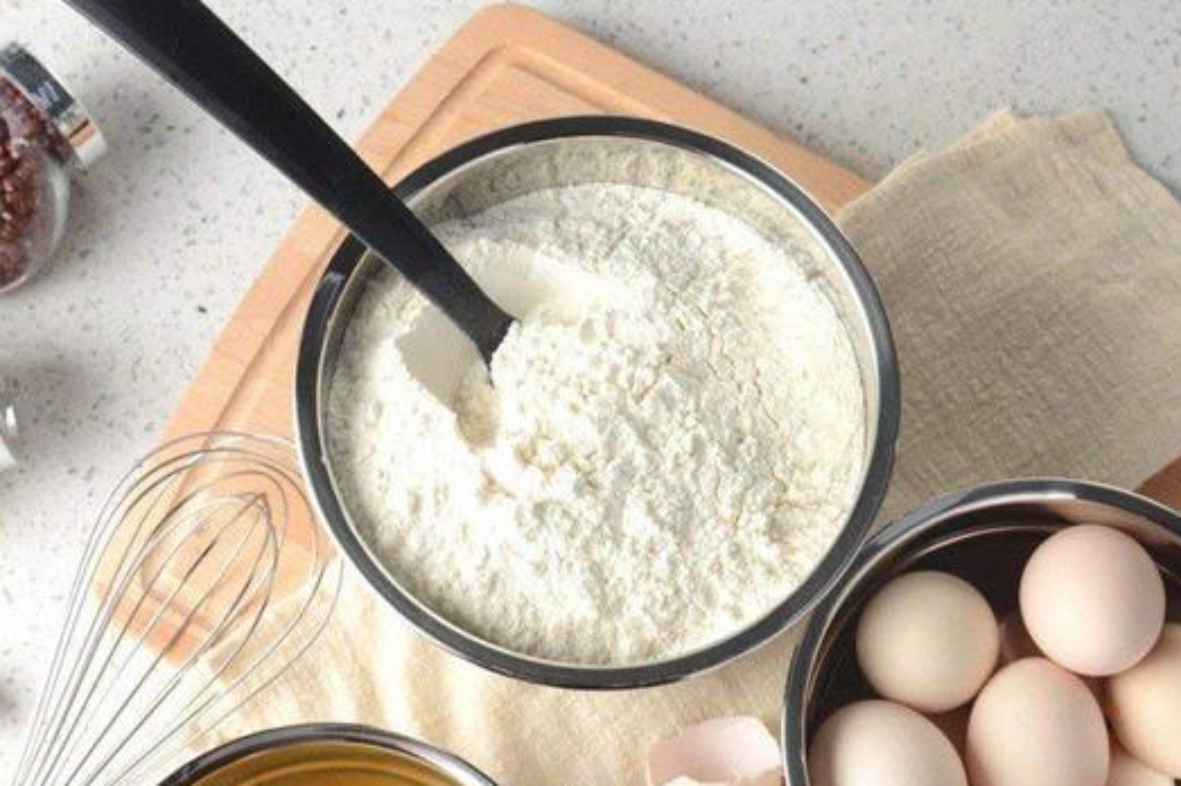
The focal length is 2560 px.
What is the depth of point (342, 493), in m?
0.76
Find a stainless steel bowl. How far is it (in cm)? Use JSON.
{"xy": [644, 168], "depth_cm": 79.1}
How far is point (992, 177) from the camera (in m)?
0.84
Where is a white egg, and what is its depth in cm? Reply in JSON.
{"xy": [1037, 748], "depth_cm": 74.9}
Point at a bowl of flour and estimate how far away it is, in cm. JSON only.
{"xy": [604, 407], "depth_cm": 73.9}
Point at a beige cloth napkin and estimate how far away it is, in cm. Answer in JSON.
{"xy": [992, 391], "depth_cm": 82.0}
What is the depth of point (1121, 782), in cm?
77.8
